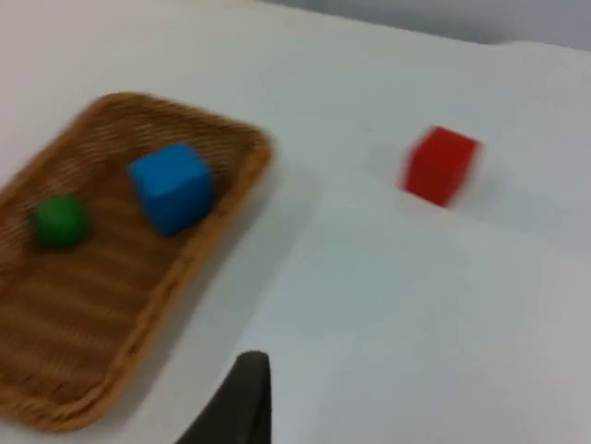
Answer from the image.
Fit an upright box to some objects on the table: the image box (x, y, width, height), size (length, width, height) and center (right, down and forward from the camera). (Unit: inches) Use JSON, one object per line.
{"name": "red cube", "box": [404, 127, 76, 79], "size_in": [2.0, 1.8, 1.9], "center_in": [5.3, -1.8, 20.5]}

